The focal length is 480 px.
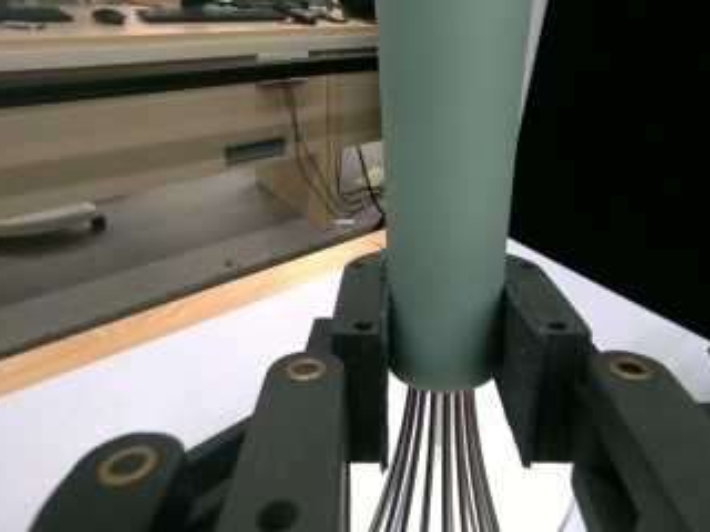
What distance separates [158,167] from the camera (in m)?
1.50

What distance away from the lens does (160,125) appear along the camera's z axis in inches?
57.06

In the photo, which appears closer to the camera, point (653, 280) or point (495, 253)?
point (495, 253)

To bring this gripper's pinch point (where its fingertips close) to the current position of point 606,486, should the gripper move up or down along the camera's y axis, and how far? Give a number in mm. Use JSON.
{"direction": "down", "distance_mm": 24}

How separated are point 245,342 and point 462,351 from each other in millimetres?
410

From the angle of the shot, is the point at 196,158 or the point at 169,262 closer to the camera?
the point at 196,158

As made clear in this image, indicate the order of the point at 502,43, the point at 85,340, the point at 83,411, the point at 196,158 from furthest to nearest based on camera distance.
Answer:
1. the point at 196,158
2. the point at 85,340
3. the point at 83,411
4. the point at 502,43

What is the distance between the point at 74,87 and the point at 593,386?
3.704 feet

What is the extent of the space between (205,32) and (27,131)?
53.0 cm

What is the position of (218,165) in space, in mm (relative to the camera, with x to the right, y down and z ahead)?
(-443, -331, 1612)

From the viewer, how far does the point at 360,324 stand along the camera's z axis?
0.08 m

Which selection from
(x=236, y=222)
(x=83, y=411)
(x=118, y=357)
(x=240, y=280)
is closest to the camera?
(x=83, y=411)

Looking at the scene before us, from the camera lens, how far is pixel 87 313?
152.7cm

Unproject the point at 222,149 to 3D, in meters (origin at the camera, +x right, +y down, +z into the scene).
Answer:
(-0.424, -0.378, 1.594)

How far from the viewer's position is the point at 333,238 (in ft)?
6.35

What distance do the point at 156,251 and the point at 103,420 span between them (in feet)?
5.04

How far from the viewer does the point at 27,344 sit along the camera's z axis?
4.634 ft

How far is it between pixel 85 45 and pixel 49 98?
0.33 m

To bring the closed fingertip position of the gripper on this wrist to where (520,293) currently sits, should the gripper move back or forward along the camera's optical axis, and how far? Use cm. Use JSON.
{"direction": "back", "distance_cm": 2.3}

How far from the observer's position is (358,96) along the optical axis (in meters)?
1.78

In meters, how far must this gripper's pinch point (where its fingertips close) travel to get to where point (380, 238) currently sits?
0.59

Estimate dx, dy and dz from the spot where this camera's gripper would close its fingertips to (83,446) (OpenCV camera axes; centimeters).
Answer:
(-22.3, 13.0, 26.5)

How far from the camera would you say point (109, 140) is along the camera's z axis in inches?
54.72

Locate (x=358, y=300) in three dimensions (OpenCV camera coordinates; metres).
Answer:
(0.001, 0.006, 0.087)

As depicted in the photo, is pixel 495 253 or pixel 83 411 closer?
pixel 495 253

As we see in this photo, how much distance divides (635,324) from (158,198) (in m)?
2.10

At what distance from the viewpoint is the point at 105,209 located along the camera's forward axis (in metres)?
2.11
